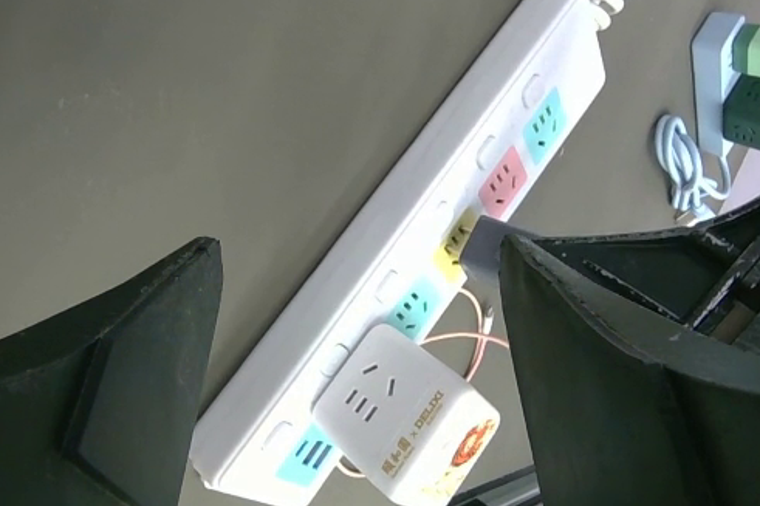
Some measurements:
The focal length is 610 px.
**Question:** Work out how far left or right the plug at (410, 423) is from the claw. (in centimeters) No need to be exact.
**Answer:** Right by 2 centimeters

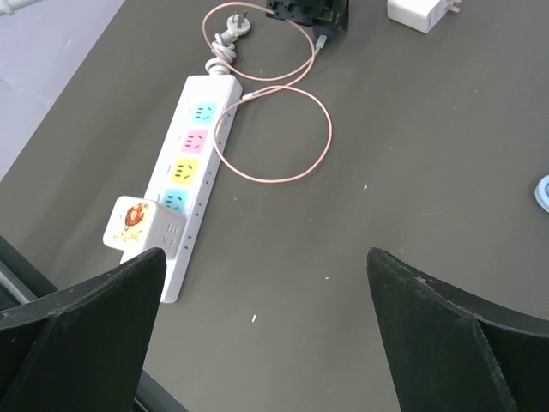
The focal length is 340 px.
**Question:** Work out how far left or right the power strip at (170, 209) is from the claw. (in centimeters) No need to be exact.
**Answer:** Left by 11 centimeters

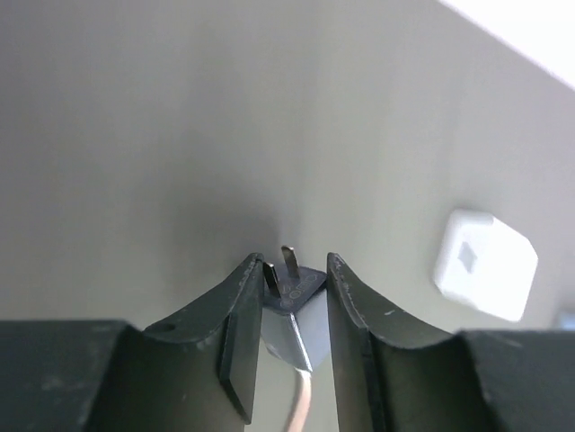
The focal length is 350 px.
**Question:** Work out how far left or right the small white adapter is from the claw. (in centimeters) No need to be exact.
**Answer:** Right by 12 centimeters

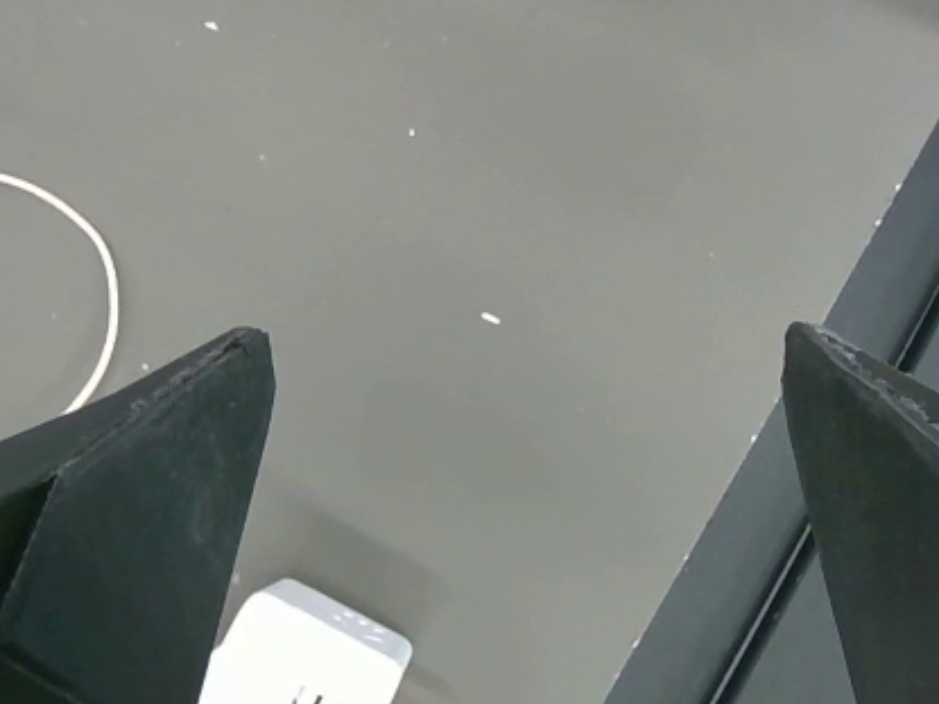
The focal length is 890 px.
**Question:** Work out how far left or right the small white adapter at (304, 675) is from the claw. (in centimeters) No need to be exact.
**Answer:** Left by 7 centimeters

